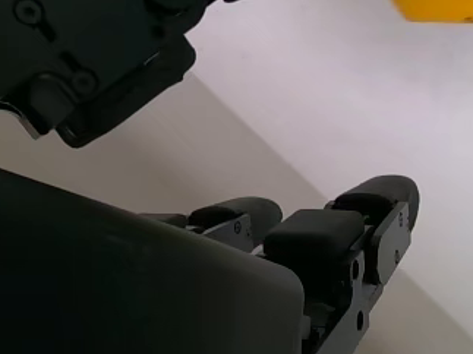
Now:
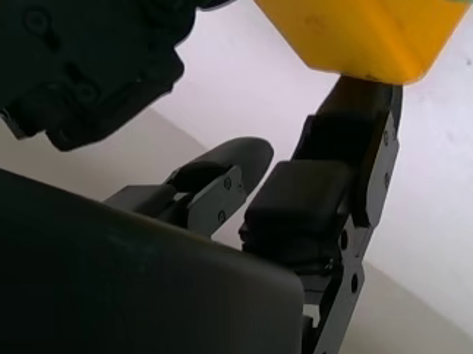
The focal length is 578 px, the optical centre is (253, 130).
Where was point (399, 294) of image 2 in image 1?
[411, 290]
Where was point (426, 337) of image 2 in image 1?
[433, 336]
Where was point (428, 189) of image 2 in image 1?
[472, 180]
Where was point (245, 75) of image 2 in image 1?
[307, 47]
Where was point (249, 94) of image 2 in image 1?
[306, 68]
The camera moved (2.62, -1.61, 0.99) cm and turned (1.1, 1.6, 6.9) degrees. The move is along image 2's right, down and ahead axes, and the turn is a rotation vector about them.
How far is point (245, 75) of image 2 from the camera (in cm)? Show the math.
Same point in image 1: (307, 47)
Lens distortion: small
With the camera's turn undone = (307, 47) rotated by (-1.1, -1.6, -6.9) degrees = (281, 54)
Parallax in x = 281 - 245 = 36 px
Pixels from centre = 281 - 253 = 28 px
Depth = (focal length * move right - pixels from centre * move ahead) / parallax = (578 * 2.62 - 28 * 0.99) / 36 = (1514.36 - 27.72) / 36 = 1486.64 / 36 = 41.3 cm
